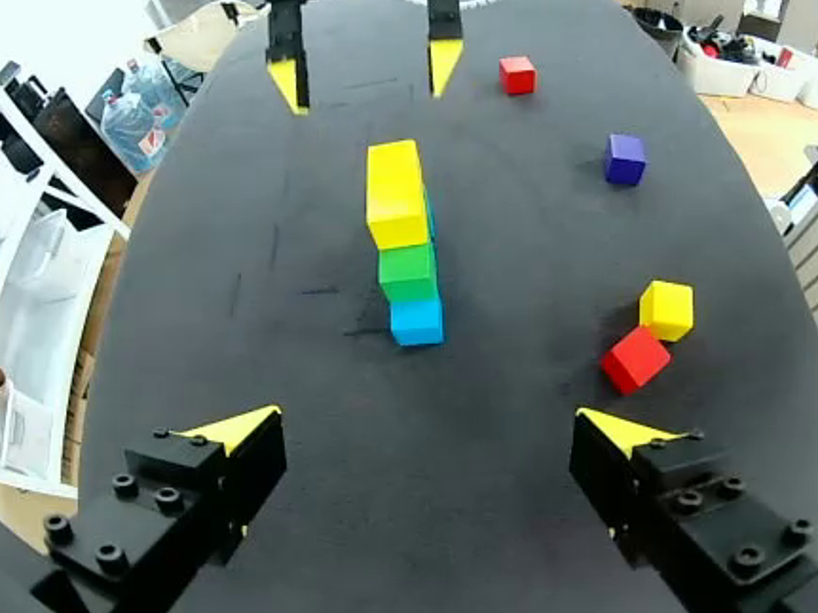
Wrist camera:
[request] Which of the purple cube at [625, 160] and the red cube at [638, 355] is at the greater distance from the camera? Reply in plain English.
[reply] Of the two, the purple cube at [625, 160] and the red cube at [638, 355], the farther is the purple cube.
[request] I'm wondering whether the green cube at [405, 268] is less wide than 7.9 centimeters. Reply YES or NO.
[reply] YES.
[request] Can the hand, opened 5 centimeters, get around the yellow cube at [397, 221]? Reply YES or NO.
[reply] YES.
